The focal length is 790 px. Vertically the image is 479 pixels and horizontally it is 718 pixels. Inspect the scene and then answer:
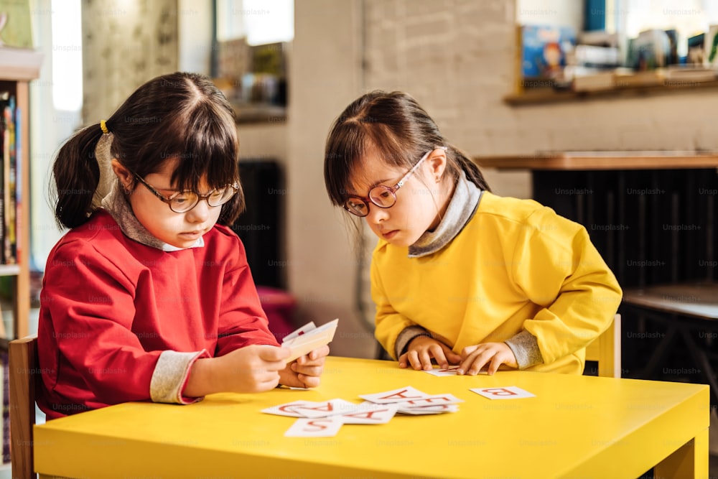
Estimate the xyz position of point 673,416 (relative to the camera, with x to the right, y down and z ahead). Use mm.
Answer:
(413, 233, 1035)

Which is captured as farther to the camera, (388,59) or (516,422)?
(388,59)

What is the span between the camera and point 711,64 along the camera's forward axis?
262 centimetres

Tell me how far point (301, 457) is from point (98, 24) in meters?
5.16

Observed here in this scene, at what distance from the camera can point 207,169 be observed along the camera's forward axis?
4.03ft

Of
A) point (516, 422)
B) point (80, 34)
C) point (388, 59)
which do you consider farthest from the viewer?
point (80, 34)

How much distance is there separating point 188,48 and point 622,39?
2702mm

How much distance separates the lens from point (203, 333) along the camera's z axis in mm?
1344

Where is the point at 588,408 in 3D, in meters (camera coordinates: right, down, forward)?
(0.30, 0.22, 1.04)

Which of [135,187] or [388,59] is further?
[388,59]

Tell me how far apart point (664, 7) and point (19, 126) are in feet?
7.62

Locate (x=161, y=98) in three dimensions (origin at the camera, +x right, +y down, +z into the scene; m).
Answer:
(-0.32, -0.23, 1.26)

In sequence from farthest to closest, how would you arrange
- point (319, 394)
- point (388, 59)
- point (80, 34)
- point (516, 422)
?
point (80, 34)
point (388, 59)
point (319, 394)
point (516, 422)

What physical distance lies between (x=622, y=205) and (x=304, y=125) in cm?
190

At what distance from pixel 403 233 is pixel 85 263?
581 mm

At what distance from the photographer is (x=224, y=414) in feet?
3.42

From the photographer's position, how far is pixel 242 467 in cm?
86

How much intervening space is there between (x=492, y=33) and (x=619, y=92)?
64 centimetres

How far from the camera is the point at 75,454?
38.4 inches

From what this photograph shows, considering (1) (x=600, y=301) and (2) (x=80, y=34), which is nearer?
(1) (x=600, y=301)

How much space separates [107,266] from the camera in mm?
1167

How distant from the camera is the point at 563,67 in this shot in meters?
3.03

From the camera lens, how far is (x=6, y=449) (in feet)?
8.58
